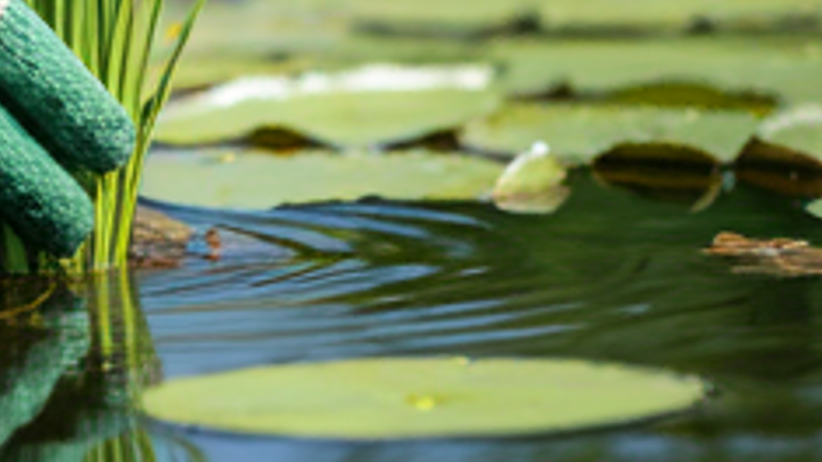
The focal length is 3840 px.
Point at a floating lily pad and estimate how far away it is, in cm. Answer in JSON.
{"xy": [424, 397], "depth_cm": 103.0}
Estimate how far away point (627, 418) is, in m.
1.016
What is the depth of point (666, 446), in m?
1.002
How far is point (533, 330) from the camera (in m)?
1.098
